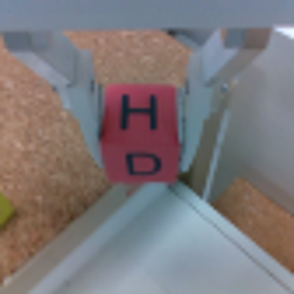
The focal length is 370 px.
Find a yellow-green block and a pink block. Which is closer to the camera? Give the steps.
Yellow-green block: pixel (5, 208), depth ≈ 23.3 cm
Pink block: pixel (141, 138), depth ≈ 17.2 cm
Depths: 17.2 < 23.3
Closer: pink block
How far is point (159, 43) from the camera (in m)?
0.325
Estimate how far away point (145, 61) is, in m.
0.314
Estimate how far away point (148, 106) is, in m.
0.180
